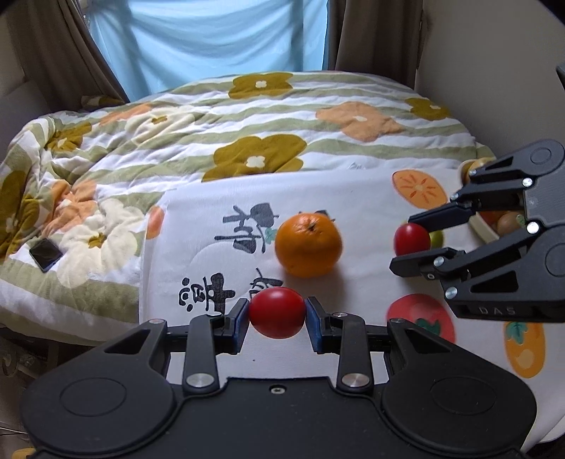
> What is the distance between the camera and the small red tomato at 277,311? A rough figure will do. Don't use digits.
five inches
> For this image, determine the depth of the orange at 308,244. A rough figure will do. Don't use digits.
nine inches
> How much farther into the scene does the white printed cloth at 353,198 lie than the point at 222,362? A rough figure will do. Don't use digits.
four inches
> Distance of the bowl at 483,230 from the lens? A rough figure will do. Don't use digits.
ten inches
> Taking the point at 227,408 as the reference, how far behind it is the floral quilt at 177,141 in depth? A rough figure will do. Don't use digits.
twenty-eight inches
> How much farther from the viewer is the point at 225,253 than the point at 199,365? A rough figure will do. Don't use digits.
eight inches
